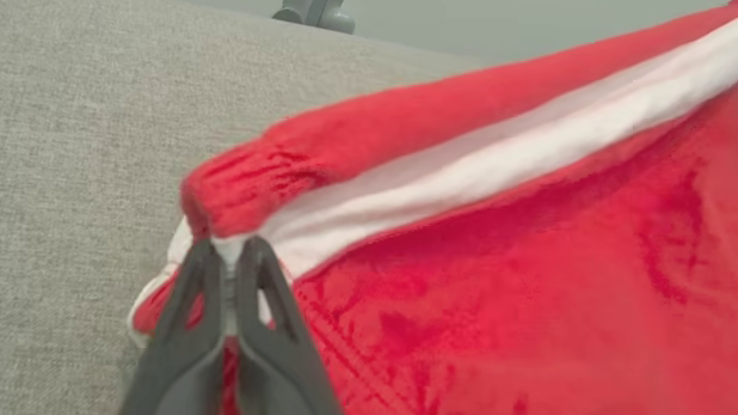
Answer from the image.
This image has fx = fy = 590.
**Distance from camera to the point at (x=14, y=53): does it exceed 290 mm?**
no

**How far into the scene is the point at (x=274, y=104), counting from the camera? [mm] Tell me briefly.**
246 mm.

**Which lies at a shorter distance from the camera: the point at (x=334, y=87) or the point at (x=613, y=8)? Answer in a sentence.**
Pretty sure it's the point at (x=334, y=87).

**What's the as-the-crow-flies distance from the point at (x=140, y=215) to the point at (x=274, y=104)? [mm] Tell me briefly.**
roughly 91 mm

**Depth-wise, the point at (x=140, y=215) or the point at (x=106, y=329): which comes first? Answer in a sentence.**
Pretty sure it's the point at (x=106, y=329).

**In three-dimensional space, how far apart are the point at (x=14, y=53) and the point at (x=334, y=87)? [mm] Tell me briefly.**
Around 142 mm, point to point.

